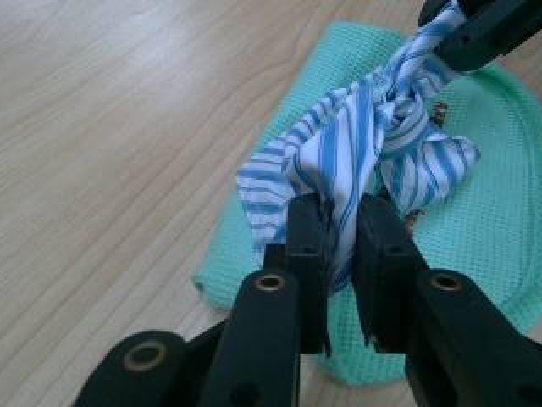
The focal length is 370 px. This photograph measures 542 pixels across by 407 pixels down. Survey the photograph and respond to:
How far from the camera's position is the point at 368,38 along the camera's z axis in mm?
184

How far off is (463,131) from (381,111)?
110mm

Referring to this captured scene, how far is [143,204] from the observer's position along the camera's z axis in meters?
0.178

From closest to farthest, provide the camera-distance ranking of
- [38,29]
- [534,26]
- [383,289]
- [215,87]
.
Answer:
[383,289] < [534,26] < [215,87] < [38,29]

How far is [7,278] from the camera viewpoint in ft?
0.538

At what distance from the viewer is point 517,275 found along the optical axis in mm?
147

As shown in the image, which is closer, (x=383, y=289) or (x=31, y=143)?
(x=383, y=289)

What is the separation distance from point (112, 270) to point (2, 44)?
174 millimetres

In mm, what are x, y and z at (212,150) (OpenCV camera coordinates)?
(-29, -27, 191)

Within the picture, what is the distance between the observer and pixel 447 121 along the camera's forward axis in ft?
0.620

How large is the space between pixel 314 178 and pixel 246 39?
0.551 ft

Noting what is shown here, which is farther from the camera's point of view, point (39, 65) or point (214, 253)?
point (39, 65)

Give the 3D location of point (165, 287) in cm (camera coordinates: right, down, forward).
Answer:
(-4.4, 3.5, 15.8)

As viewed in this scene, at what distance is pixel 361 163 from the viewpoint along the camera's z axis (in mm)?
90

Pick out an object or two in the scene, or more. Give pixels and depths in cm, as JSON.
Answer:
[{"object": "striped strip", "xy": [337, 156], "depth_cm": 9.0}, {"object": "green cloth", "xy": [503, 153], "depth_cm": 17.8}]

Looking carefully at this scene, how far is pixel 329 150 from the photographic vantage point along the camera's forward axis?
0.091 m

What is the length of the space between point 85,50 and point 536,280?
27.0 cm

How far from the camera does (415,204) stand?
149mm
